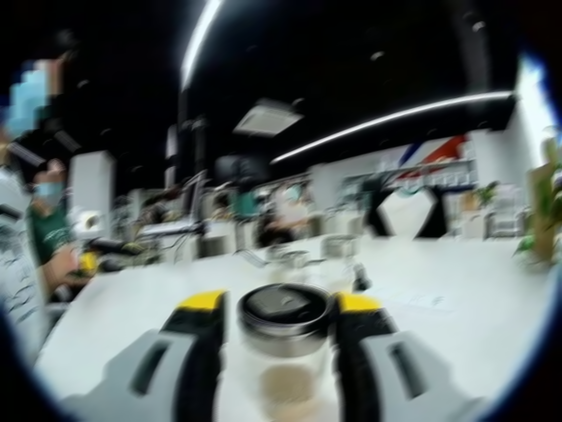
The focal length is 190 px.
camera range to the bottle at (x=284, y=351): 0.08 metres.
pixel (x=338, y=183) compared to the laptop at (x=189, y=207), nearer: The laptop at (x=189, y=207).
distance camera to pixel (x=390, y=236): 0.84 metres.
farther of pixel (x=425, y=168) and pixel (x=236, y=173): Pixel (x=425, y=168).
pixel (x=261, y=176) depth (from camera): 2.23 metres.
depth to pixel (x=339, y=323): 0.07 metres.
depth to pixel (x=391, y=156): 4.52 metres.
